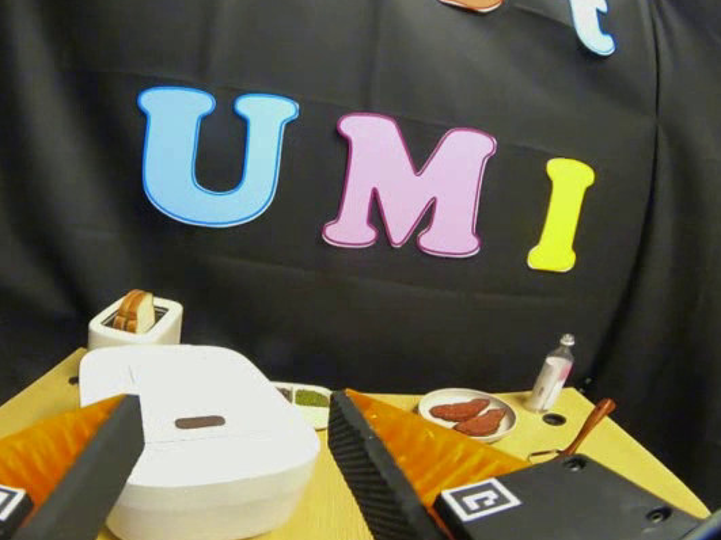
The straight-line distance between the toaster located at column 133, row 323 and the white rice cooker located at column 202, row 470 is 43 cm.
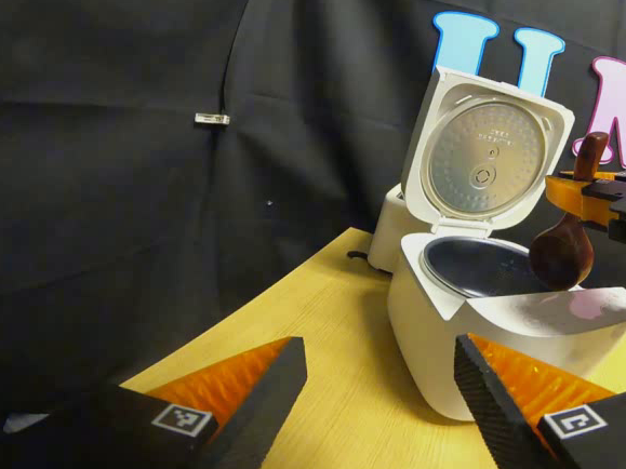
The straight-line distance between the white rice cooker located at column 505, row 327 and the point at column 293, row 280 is 41 cm.
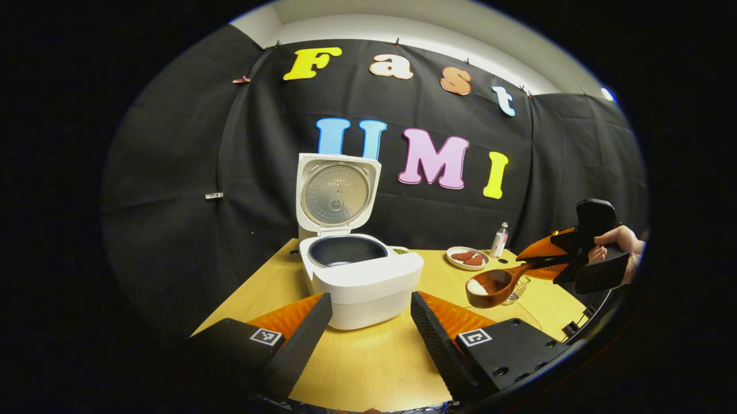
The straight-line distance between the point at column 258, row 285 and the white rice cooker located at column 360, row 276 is 37 cm.
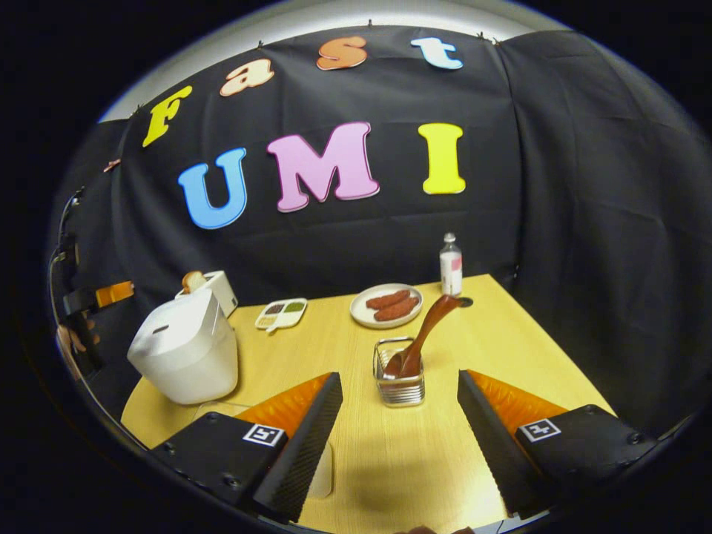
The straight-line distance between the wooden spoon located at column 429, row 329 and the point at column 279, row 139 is 78 cm.
